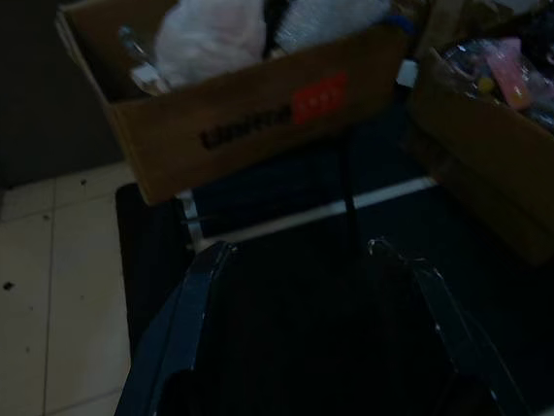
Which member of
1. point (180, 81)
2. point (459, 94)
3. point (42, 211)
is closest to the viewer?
point (180, 81)

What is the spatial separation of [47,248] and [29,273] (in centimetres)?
7.5

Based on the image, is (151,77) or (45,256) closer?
(151,77)

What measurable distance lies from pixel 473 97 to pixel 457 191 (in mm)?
269

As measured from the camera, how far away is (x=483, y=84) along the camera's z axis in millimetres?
789

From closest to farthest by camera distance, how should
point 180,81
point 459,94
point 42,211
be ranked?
point 180,81 < point 459,94 < point 42,211

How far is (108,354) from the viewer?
0.840 meters

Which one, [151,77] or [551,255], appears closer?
[151,77]

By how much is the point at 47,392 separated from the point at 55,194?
0.548 metres

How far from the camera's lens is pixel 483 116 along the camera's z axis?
81.9cm

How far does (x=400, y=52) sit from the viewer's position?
0.590 meters

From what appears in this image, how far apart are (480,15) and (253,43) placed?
934mm

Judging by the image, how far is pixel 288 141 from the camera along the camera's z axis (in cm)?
60.4

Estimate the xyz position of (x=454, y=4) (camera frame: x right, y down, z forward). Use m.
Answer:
(0.505, -0.578, 1.112)

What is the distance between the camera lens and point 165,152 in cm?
50.7

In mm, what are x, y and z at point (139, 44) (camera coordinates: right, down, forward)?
(-212, -252, 605)

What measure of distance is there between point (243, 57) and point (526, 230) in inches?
28.91

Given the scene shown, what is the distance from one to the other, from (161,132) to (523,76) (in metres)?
0.711

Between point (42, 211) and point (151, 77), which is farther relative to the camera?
point (42, 211)

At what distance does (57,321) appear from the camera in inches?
35.04

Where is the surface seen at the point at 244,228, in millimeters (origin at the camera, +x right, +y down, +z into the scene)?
(-81, 53, 1012)

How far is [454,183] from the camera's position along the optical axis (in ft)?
3.275

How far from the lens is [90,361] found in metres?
0.835
